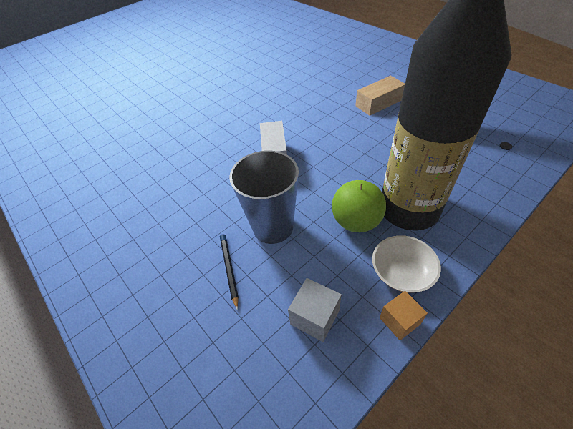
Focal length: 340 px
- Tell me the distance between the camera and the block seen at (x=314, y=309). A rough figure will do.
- approx. 367 millimeters
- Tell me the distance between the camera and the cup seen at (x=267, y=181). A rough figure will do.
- approx. 472 millimeters
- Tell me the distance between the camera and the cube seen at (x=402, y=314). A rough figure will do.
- approx. 367 millimeters
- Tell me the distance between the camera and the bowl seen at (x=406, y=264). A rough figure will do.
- approx. 439 millimeters
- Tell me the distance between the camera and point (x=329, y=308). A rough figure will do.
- approx. 367 millimeters
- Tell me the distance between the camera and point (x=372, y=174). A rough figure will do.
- approx. 553 millimeters
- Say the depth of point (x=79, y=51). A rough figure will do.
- approx. 934 millimeters
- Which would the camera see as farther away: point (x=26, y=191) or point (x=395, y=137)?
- point (x=26, y=191)
